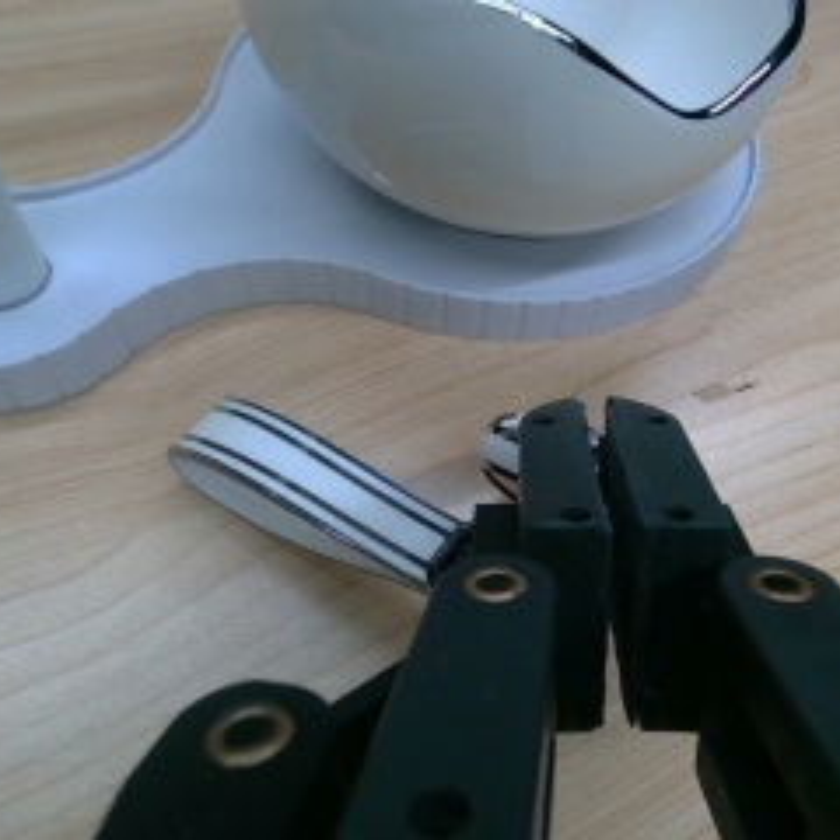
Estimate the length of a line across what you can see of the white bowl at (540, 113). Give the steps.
True size ≈ 10.1 cm
Edges: (299, 117), (761, 117)
Apparent size = 761 − 299 = 462 px
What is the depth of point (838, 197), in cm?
25.4
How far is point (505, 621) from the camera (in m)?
0.068
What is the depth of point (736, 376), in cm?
20.7
